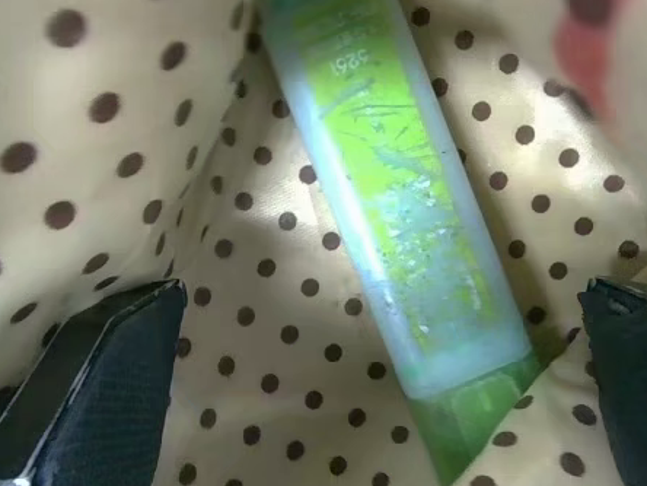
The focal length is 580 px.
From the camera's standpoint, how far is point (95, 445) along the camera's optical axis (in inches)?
2.67

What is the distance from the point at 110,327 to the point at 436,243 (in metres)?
0.06

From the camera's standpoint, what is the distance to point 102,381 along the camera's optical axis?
0.230 feet

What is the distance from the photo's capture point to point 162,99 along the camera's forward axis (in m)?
0.08

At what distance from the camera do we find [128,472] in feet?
0.25

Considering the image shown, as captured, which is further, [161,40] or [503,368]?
[503,368]

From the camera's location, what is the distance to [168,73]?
75mm

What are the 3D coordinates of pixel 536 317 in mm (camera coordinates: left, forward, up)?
(-43, 116, -15)

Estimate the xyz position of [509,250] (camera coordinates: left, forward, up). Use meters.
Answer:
(-0.038, 0.116, -0.001)

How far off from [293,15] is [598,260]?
0.08 meters

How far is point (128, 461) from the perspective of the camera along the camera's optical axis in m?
0.08

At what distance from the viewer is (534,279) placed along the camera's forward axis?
0.12 m

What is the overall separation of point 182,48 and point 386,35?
4.3 cm

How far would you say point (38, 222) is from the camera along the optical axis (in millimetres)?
69

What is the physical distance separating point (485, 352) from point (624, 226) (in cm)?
4.0

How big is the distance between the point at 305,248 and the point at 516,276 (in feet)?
0.14

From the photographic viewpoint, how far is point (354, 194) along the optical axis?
0.11m

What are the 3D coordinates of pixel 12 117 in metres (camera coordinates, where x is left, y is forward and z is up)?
(0.034, 0.063, 0.014)

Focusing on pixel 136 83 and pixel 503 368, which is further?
pixel 503 368

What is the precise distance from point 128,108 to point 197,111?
13 mm

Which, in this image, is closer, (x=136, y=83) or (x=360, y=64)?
(x=136, y=83)
